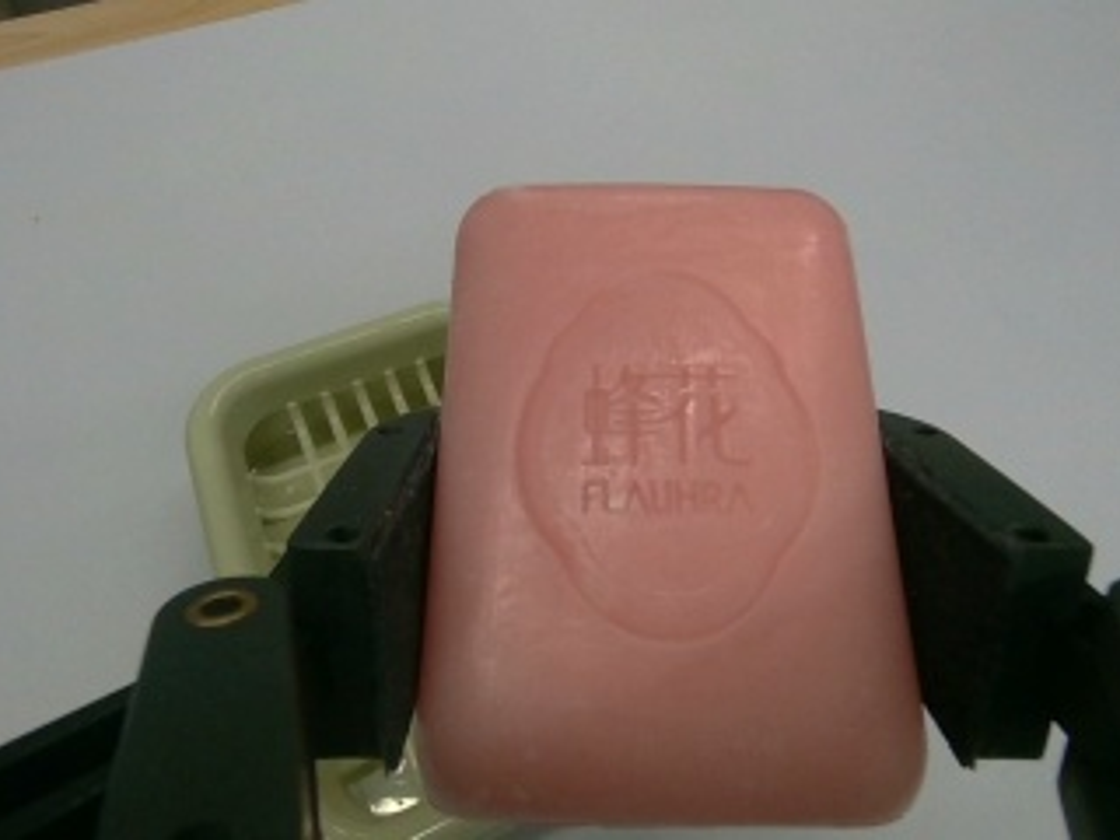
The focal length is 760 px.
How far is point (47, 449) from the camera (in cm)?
21.1
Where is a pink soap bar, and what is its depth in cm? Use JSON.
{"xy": [673, 680], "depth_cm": 6.7}
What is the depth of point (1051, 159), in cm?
29.6
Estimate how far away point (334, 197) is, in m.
0.266
